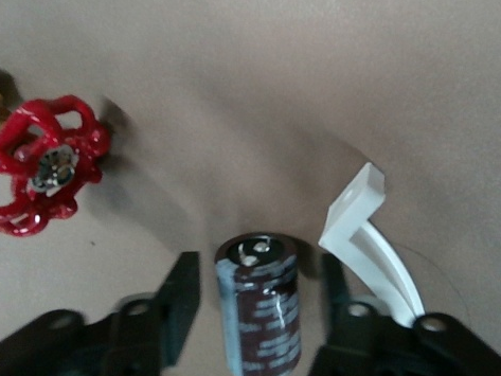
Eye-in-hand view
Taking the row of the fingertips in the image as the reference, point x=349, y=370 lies below it.
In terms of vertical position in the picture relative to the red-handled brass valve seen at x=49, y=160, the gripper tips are further down.
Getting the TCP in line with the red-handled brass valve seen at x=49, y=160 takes 67 mm left and 56 mm up.
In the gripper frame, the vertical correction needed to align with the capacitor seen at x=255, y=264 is 20 mm up.
